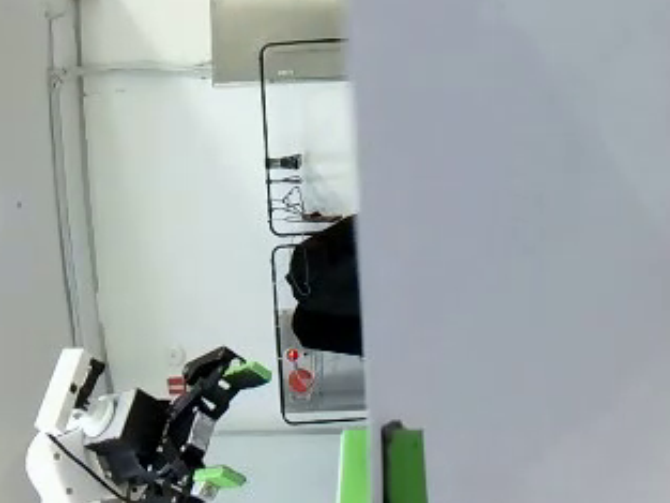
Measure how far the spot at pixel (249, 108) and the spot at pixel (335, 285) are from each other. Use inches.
43.5 in
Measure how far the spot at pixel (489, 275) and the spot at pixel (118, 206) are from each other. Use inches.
175.8 in
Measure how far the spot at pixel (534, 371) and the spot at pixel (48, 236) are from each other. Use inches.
160.4 in
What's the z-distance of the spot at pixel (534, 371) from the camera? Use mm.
170 mm
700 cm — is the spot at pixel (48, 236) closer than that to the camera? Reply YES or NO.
YES
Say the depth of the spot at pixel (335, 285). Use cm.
420.5 cm
